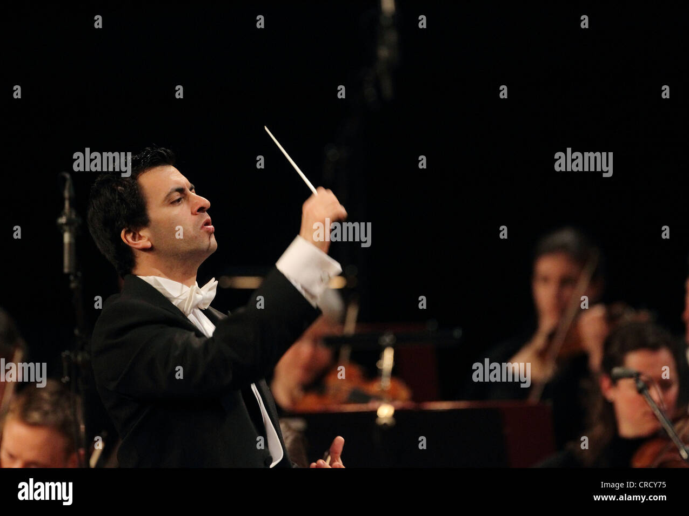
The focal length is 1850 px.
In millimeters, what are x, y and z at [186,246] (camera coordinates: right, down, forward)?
(-334, -23, 3916)

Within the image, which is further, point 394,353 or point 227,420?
point 394,353

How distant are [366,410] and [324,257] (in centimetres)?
312

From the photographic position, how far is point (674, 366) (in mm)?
7385

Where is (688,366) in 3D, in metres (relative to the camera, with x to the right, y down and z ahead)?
(1.45, 0.46, 7.81)

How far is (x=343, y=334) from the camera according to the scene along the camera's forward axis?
8562 millimetres

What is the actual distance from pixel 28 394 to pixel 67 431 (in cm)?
26

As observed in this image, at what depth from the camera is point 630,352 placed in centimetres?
737

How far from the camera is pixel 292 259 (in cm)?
352

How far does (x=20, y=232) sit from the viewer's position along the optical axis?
31.2 ft

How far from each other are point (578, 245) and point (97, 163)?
204 inches

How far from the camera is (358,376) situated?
10750 mm

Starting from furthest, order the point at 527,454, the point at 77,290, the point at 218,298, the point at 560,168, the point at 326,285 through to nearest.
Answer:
1. the point at 560,168
2. the point at 218,298
3. the point at 527,454
4. the point at 77,290
5. the point at 326,285

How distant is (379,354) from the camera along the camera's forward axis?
11.5 metres

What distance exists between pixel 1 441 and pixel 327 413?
44.9 inches

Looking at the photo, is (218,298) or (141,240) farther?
(218,298)

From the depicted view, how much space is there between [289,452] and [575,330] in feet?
14.8

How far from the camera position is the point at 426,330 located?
8165 millimetres

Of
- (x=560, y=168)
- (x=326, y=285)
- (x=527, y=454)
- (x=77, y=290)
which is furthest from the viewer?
(x=560, y=168)

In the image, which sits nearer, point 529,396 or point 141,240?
point 141,240

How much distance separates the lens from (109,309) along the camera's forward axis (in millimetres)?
3777
